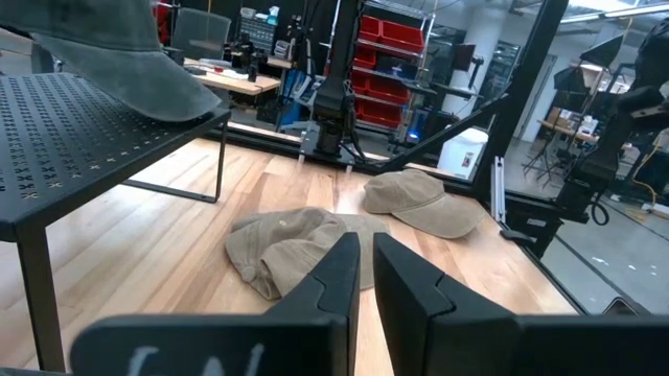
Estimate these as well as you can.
The camera is separated from the tan cap near (296, 230) by 39.2 cm.
The hat near (405, 193) lies at roughly 58.3 cm from the camera.
The actual length of the hat near (405, 193) is close to 19.8 cm.
